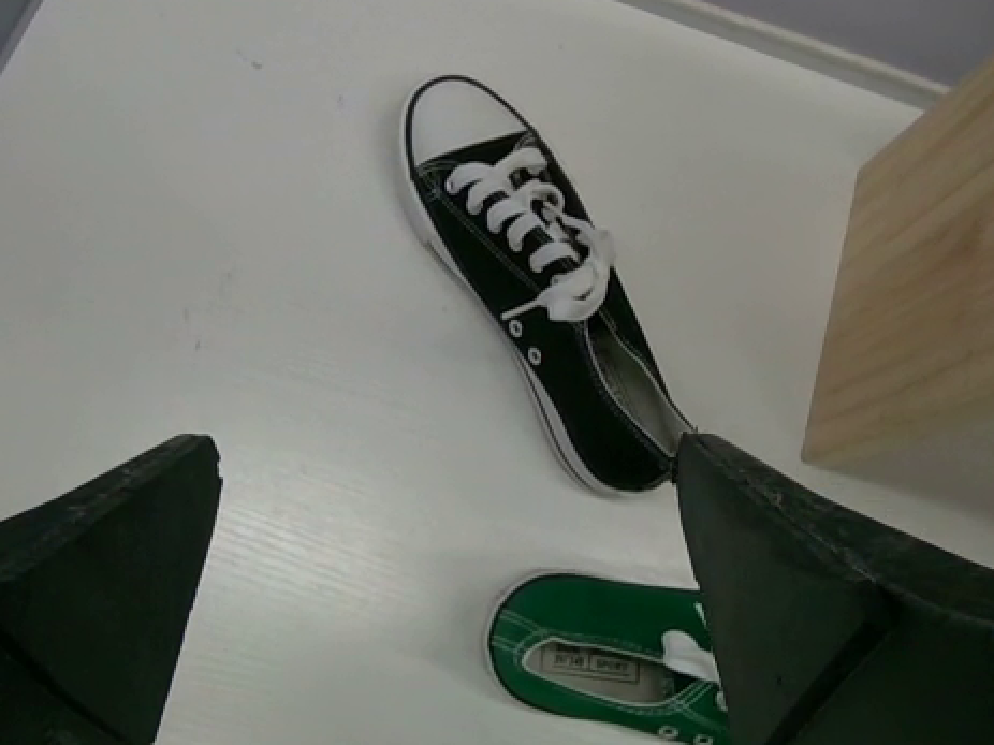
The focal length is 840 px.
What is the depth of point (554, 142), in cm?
50.5
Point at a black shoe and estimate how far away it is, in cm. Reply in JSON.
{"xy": [494, 205], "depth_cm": 41.7}
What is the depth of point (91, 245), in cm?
44.8
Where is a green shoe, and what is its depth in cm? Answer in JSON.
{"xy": [585, 647], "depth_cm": 36.1}
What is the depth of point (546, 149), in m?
0.469
